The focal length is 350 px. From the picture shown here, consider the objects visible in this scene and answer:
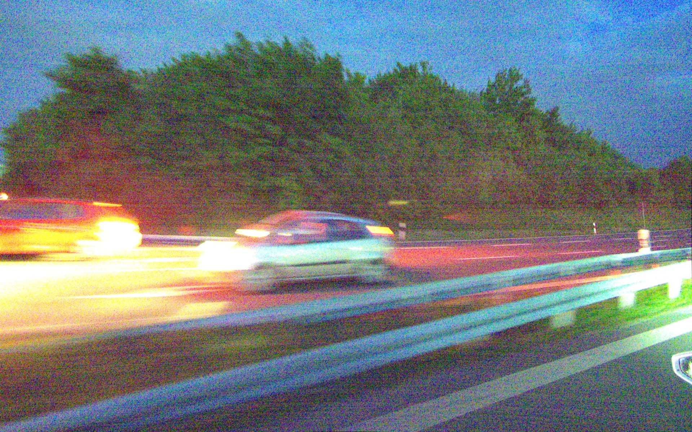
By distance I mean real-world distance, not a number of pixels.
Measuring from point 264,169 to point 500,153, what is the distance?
28.1 meters

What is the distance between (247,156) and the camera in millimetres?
22518

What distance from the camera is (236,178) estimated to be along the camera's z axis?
2196cm

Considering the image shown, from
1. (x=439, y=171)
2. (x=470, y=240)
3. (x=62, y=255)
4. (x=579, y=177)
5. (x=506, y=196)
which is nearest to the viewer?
(x=62, y=255)

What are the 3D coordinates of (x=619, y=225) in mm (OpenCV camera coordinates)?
(29186, 756, 38192)

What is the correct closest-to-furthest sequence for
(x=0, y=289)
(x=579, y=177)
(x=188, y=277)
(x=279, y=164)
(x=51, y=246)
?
1. (x=0, y=289)
2. (x=188, y=277)
3. (x=51, y=246)
4. (x=279, y=164)
5. (x=579, y=177)

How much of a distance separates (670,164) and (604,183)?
2076 cm

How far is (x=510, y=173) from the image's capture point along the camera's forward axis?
3310 centimetres

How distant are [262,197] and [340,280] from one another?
17461 millimetres

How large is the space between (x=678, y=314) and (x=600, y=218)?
37.8 meters

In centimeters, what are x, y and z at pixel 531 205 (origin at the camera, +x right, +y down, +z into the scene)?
(1814, -123, 3527)

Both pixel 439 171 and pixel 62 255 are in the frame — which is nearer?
pixel 62 255

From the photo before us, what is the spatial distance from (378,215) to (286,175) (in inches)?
298

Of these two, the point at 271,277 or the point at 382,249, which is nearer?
the point at 271,277

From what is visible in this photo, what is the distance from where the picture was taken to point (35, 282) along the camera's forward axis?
6.40 meters

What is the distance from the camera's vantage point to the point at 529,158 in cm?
3803

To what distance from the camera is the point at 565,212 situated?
36.1 m

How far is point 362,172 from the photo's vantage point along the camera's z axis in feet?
87.0

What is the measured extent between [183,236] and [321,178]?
11.4 m

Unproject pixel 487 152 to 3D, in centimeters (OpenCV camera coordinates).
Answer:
(1505, -690, 3851)

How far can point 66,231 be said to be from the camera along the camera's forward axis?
8.37 m

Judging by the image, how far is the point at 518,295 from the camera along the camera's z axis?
715 centimetres

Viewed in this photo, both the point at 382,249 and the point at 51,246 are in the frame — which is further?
the point at 51,246
